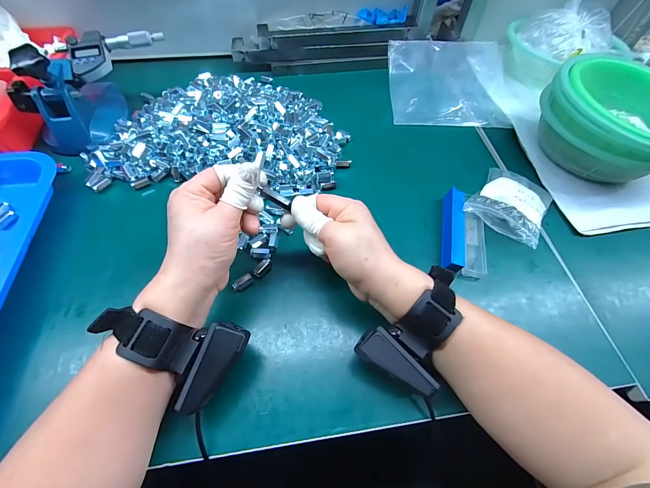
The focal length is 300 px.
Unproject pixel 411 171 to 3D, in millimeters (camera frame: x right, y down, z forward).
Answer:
(120, -101, 417)

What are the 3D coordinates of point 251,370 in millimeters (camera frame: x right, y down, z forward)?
(-68, 118, 279)

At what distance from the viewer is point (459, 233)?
34.3 cm

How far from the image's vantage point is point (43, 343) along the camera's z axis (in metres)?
0.28

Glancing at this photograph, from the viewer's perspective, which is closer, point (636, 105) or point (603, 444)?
point (603, 444)

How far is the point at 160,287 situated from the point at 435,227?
0.988ft

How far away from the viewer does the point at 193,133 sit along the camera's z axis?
388 mm

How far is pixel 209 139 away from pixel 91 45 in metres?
0.20

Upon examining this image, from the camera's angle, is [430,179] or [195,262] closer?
[195,262]

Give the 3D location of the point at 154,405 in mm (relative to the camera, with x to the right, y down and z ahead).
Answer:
(-127, 120, 224)

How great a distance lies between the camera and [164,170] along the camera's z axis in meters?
0.39

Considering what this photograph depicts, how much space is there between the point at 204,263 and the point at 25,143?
0.39 metres

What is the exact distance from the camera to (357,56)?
1.742ft

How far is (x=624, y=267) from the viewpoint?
13.70 inches

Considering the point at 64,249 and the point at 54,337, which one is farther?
the point at 64,249

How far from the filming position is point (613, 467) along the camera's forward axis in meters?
0.20

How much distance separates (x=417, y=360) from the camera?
248 mm

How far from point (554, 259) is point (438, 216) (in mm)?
138

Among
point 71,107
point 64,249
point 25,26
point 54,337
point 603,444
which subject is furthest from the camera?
point 25,26

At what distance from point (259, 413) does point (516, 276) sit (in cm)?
30.3

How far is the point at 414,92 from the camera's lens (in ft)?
1.64

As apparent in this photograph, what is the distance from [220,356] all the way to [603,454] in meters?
0.28

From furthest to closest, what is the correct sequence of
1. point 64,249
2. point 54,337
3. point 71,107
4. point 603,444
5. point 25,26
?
point 25,26
point 71,107
point 64,249
point 54,337
point 603,444
